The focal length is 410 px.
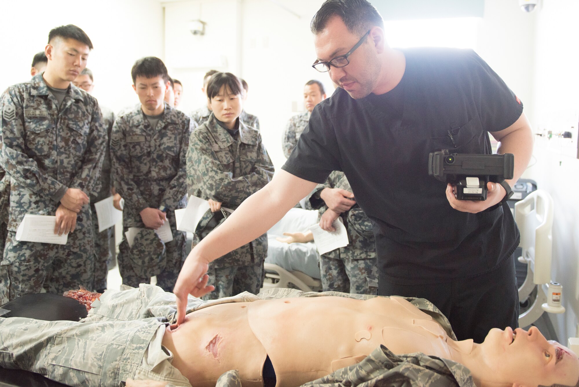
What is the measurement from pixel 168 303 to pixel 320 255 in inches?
35.8

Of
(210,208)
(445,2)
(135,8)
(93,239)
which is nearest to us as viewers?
(210,208)

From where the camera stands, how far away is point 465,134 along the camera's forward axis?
1174 mm

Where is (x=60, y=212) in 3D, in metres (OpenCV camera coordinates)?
(-1.23, 0.10, 2.23)

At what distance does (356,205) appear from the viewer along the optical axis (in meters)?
2.09

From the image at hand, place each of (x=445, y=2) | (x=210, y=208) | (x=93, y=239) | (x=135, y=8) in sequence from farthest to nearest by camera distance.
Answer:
(x=135, y=8), (x=445, y=2), (x=93, y=239), (x=210, y=208)

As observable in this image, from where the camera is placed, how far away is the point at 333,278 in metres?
2.15

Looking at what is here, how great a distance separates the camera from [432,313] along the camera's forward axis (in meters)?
1.22

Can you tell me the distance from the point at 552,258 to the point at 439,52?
180 centimetres

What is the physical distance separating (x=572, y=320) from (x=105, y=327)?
1.96 m

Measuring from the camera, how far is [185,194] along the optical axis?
2.83m

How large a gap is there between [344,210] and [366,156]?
0.81m

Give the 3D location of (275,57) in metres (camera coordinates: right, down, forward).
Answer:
(-0.18, -1.70, 5.19)

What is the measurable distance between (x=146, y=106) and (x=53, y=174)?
70 cm

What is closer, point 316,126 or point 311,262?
point 316,126

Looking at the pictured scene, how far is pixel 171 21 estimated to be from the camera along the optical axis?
555 cm

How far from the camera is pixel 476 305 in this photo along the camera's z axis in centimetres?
125

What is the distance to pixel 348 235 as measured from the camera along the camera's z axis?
6.72 feet

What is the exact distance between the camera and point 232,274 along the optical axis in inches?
85.4

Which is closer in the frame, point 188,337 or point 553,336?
point 188,337

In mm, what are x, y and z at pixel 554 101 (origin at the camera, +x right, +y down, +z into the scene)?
(1568, -541, 2439)

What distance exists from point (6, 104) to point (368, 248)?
2048mm

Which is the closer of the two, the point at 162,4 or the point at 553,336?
the point at 553,336
